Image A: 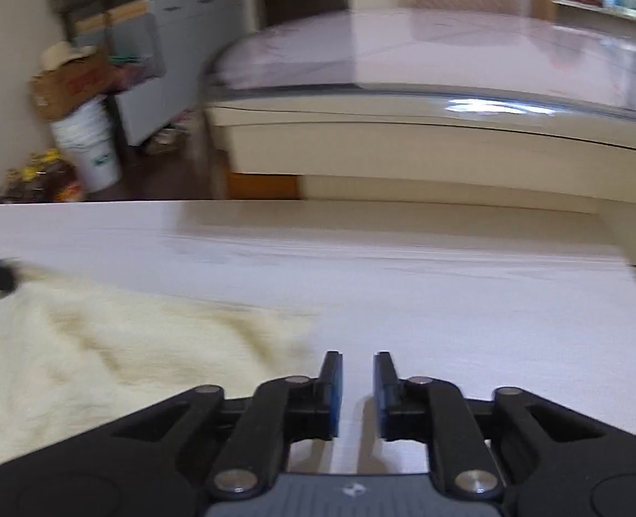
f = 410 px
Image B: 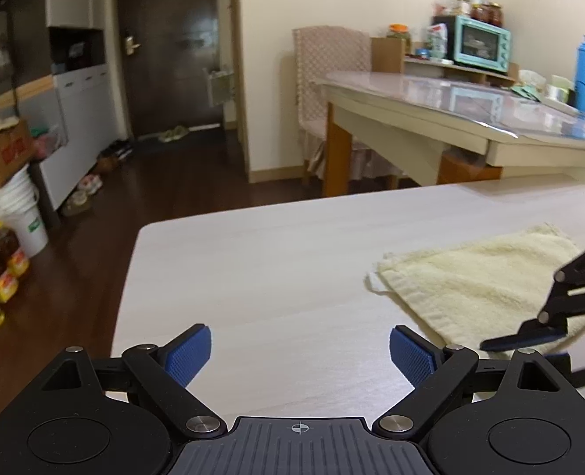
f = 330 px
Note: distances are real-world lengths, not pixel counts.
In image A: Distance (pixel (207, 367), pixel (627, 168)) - 28.1 cm.
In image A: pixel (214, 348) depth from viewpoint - 18.1 cm.
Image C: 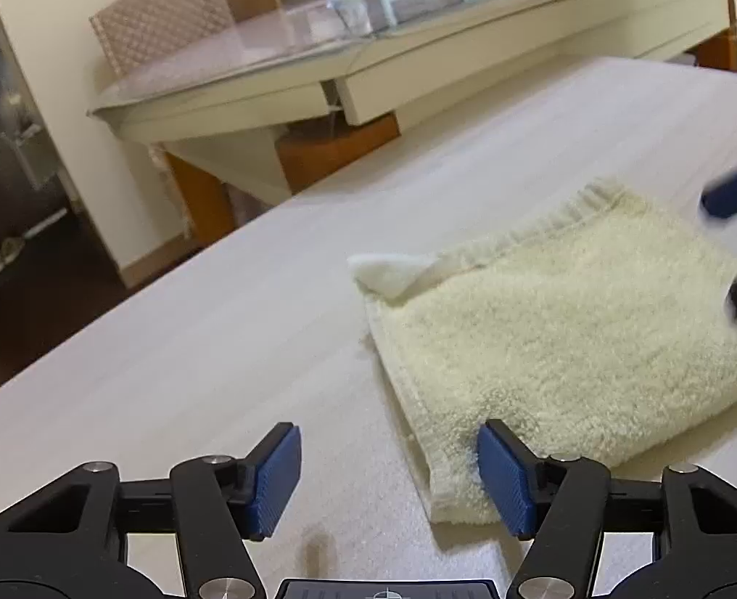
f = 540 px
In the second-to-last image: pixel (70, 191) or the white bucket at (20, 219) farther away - Pixel (70, 191).
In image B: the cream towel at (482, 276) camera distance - 26.9 cm.
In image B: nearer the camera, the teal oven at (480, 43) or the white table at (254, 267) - The white table.
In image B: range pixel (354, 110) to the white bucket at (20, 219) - 163.3 cm.
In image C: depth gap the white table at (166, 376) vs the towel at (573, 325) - 8.7 cm.
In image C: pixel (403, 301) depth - 22.5 cm.
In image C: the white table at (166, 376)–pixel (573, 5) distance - 52.1 cm.
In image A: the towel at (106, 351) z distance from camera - 19.2 cm.
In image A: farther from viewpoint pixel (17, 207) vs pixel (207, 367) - Pixel (17, 207).
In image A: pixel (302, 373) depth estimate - 17.2 cm.
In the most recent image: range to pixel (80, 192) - 162.1 cm.
